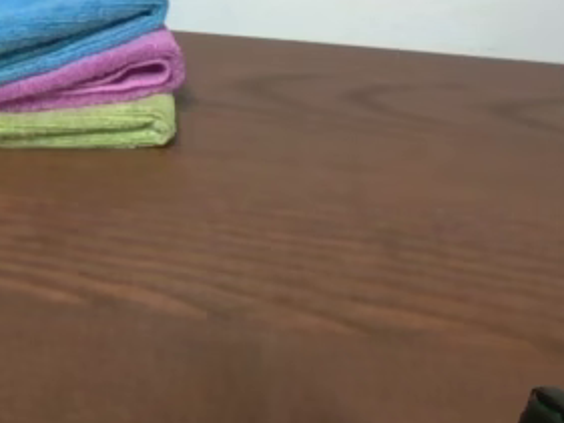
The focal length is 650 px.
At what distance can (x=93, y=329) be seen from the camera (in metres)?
0.304

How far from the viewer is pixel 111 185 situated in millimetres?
397

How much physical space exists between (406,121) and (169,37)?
18.7 centimetres

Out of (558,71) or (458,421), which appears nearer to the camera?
(458,421)

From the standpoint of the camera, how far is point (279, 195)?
0.406 metres

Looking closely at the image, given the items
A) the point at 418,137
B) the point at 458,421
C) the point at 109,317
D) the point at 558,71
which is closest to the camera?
the point at 458,421

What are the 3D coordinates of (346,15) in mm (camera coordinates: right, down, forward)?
(59, -187, 621)

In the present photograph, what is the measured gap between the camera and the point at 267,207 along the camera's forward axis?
0.395 metres

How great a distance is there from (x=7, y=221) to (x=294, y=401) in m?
0.192

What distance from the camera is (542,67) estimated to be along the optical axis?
1.985 feet

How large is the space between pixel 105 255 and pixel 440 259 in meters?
0.184

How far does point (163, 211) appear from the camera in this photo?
1.248ft

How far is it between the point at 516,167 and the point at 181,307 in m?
0.261

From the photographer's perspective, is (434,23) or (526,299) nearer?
(526,299)

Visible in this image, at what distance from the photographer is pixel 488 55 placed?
63.9 centimetres

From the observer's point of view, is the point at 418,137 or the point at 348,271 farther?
the point at 418,137

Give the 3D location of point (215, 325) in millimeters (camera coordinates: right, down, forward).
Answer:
(-33, 55, 315)

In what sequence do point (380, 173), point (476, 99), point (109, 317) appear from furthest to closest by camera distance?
point (476, 99) > point (380, 173) > point (109, 317)

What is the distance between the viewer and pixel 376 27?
24.65 inches

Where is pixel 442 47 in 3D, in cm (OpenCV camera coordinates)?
(15.1, -15.8, 63.6)

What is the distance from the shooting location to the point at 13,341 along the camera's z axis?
29.2 centimetres

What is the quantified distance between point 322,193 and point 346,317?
0.104 m

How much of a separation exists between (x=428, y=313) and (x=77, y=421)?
0.580 ft
